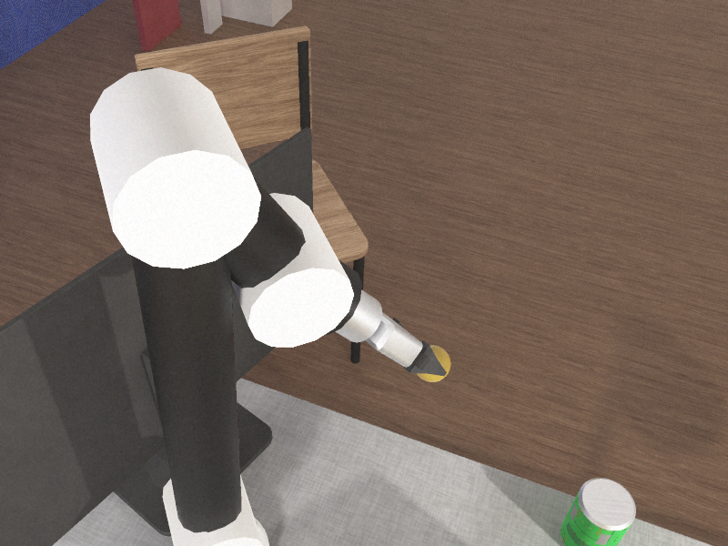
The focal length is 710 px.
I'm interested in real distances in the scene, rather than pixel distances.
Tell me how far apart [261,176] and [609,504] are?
0.62 m

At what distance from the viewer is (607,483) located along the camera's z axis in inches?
37.02

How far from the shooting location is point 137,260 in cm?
52.8

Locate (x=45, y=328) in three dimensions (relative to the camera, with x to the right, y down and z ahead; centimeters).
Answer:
(-32.2, 5.7, 71.4)

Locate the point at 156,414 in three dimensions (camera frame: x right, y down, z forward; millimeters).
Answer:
(-278, 190, 947)

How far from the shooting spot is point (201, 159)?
44.4 centimetres

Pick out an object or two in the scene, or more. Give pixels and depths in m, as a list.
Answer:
- can (599, 514): 0.909 m

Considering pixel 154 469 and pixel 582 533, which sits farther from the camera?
pixel 154 469

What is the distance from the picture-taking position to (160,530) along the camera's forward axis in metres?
0.98

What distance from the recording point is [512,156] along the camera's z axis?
2.82 meters

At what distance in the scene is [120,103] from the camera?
1.582 ft

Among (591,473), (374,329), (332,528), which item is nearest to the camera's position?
(374,329)

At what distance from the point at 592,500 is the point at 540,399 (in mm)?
1100

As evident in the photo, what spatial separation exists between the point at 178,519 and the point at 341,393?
1.18 m

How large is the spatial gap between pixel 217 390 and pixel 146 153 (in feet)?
0.89

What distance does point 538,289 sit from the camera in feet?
7.57

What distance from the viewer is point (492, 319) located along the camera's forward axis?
220.9cm

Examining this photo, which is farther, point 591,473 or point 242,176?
point 591,473
